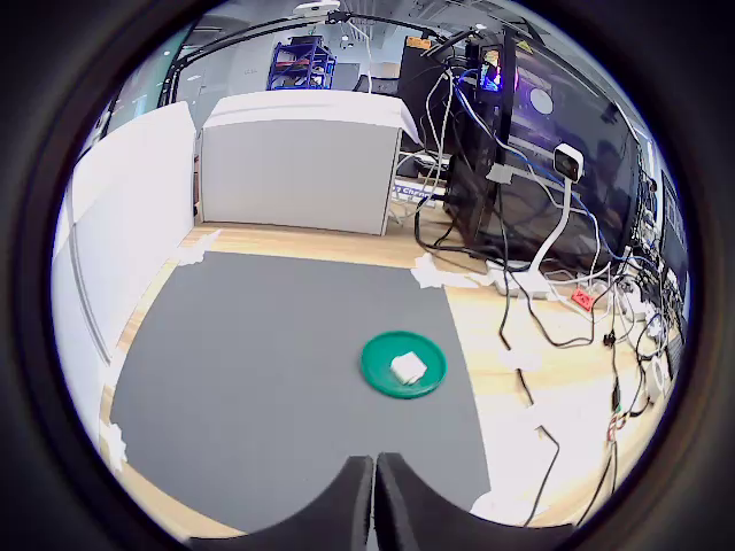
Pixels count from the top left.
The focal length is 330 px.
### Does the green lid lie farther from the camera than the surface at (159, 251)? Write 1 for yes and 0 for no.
0

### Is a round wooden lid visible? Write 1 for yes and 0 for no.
0

